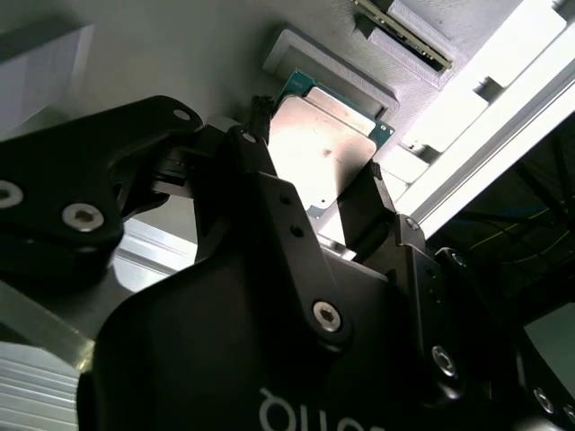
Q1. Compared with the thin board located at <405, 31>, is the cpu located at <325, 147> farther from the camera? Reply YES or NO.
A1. YES.

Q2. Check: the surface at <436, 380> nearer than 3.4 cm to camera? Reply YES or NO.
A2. NO.

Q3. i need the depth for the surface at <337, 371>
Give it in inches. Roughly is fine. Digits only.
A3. 3

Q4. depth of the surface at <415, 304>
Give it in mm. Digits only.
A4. 86

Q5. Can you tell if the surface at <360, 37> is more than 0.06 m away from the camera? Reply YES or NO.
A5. YES.

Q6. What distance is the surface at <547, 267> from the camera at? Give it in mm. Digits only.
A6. 1374

